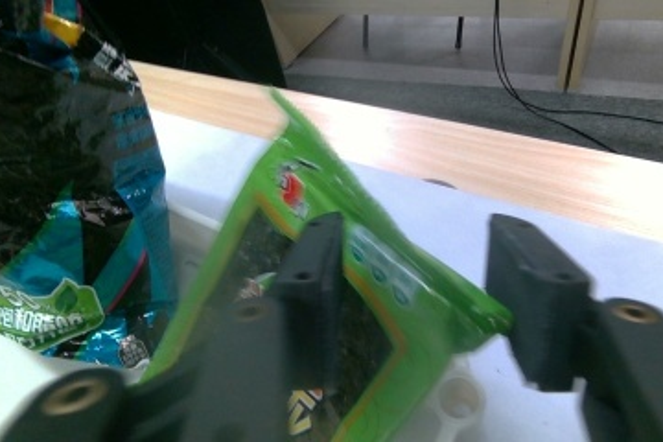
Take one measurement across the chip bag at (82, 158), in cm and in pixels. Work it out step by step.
True size ≈ 13.8 cm
Edges: (82, 26), (82, 360)
Size in pixels = 360 − 26 = 334 px
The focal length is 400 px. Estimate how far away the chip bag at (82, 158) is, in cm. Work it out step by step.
Depth = focal length × true size / size in pixels = 400 × 13.8 / 334 = 16.5 cm
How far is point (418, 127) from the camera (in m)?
0.306
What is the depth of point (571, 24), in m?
1.156
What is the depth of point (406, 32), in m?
1.774
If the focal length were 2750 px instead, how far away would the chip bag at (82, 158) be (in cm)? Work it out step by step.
Depth = focal length × true size / size in pixels = 2750 × 13.8 / 334 = 113.6 cm
